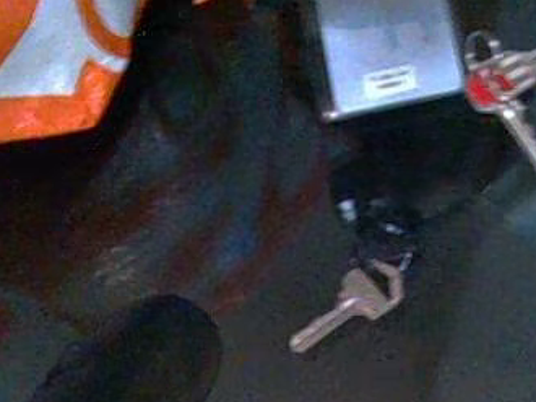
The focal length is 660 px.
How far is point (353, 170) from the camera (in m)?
0.272
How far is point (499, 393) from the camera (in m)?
0.246
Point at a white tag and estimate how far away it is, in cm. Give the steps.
Pixel: (397, 80)
Edge pixels: (365, 87), (417, 76)
Apparent size = √((417 − 365)² + (87 − 76)²) = 53 px
True size ≈ 2.2 cm
Depth = focal length × true size / apparent size = 660 × 2.2 / 53 = 27.4 cm
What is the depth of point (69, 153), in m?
0.294
